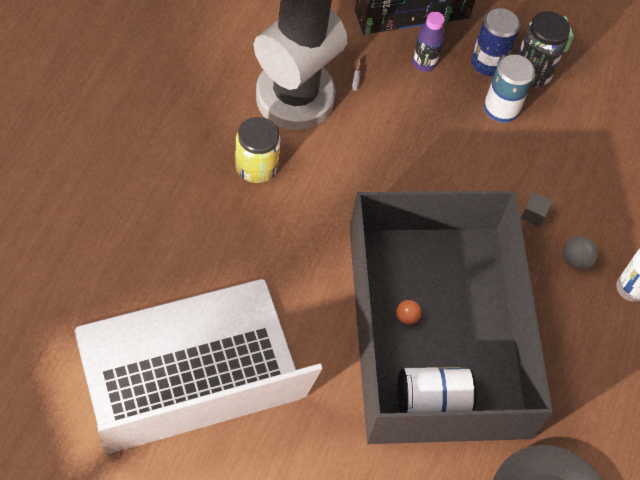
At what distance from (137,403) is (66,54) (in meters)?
0.694

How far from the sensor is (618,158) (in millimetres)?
2015

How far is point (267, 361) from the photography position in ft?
5.759

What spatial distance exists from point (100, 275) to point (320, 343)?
0.375 meters

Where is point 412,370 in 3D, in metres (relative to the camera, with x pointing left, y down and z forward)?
(-0.141, 0.199, 1.708)

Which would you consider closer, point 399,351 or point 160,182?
point 399,351

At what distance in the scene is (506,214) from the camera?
1.855m

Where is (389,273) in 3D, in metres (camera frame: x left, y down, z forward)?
(-0.116, 0.056, 1.859)

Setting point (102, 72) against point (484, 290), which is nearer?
point (484, 290)

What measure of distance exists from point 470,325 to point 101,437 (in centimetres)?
63.3

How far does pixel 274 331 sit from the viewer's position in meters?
1.781

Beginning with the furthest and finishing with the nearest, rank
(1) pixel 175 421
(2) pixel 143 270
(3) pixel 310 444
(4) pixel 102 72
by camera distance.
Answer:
(4) pixel 102 72 > (2) pixel 143 270 > (3) pixel 310 444 > (1) pixel 175 421

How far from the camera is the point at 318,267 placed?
6.093ft

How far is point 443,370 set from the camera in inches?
67.33

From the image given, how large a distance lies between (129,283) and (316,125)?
1.461 ft

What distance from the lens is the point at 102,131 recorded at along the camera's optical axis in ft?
6.407

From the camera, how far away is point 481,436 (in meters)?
1.715
